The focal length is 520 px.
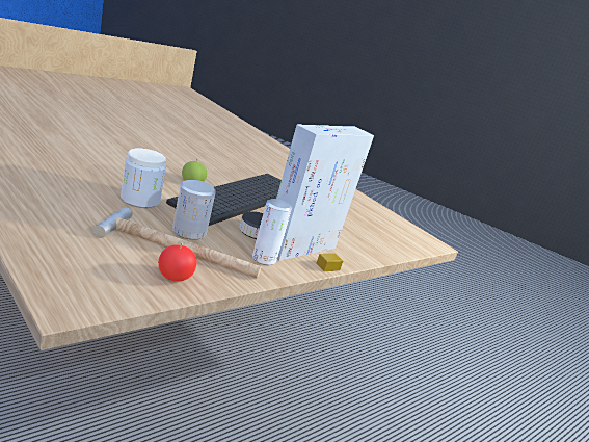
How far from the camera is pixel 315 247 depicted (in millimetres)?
1200

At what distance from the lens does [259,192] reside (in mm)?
1416

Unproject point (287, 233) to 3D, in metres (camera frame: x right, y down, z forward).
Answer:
(-0.015, 0.026, 1.103)

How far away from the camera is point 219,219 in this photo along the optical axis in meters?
1.217

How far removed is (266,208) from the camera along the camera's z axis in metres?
1.054

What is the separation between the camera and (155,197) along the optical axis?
1.182m

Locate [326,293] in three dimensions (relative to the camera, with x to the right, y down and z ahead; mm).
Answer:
(144, 325, 2325)

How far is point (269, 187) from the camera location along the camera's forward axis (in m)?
1.474

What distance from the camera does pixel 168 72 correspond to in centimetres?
235.4

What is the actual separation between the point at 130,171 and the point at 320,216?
1.405 feet

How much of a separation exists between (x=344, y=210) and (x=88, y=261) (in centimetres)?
56.9

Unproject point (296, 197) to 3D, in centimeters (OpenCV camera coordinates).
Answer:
(0.4, -4.9, 107.3)

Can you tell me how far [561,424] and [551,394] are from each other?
178mm

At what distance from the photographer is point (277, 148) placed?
1.922 meters

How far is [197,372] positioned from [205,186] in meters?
0.787

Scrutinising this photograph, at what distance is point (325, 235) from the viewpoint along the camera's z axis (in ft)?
3.961

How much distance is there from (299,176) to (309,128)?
9.6cm
